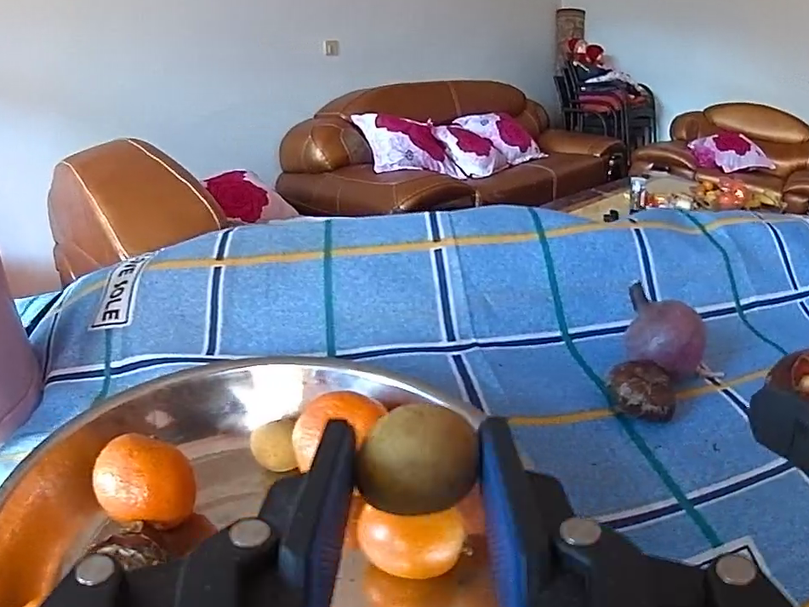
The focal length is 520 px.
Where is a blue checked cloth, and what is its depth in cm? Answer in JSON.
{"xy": [498, 306], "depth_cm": 35.1}
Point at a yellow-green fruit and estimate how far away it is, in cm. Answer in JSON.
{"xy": [418, 460], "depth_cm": 10.7}
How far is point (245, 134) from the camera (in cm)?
244.8
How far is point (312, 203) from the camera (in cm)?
236.5
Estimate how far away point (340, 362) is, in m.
0.263
